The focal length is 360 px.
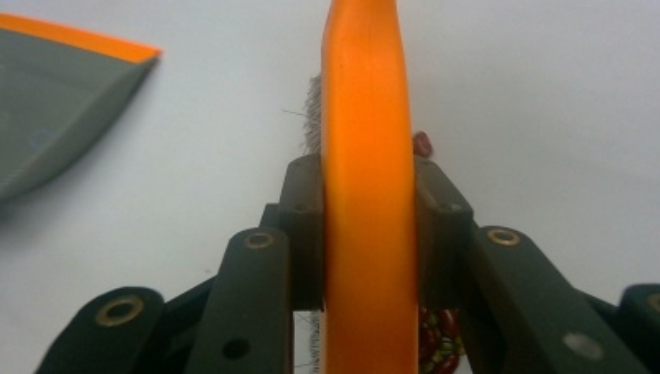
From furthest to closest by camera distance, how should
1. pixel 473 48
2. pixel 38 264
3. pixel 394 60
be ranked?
pixel 38 264 → pixel 473 48 → pixel 394 60

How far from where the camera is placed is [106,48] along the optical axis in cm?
23.8

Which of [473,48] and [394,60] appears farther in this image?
[473,48]

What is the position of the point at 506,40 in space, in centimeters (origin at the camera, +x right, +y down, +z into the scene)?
(8.5, -7.1, 17.1)

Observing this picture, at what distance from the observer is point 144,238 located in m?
0.191

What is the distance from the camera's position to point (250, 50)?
210mm

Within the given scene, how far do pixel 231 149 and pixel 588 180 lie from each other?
167 millimetres

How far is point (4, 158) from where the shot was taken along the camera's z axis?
0.767ft

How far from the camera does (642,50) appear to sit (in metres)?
0.153

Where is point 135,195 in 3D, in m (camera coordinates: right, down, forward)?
(-0.109, 0.005, 0.201)

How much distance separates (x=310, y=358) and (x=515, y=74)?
154 mm

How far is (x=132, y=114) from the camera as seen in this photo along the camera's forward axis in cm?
22.0

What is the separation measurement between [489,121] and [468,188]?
34 millimetres

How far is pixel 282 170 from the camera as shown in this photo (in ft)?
0.594

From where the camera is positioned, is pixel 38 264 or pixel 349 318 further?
pixel 38 264

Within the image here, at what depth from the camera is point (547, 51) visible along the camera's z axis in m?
0.164

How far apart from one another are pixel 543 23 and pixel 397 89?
5.39 inches

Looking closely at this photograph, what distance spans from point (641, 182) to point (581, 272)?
0.044m

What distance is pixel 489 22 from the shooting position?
17.6cm

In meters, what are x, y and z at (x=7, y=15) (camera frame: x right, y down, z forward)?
(-0.249, -0.132, 0.278)

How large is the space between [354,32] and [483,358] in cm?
7.2

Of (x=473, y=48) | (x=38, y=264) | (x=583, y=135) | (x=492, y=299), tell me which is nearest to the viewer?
(x=492, y=299)

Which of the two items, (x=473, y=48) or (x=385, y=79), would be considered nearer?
(x=385, y=79)
